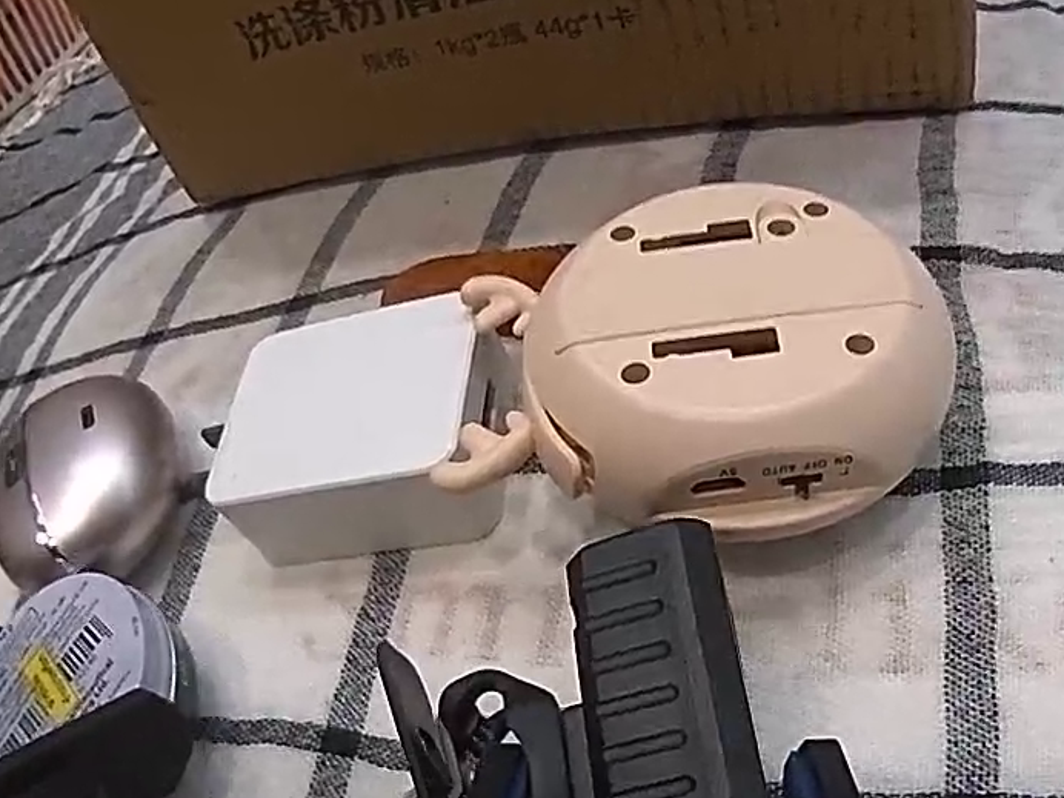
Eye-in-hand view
<question>left or right: which way does the beige round toy go to reach the white charger?
[A] left
[B] right</question>
<answer>A</answer>
<question>Is the beige round toy under 1.1 in across?
[A] Yes
[B] No</question>
<answer>B</answer>
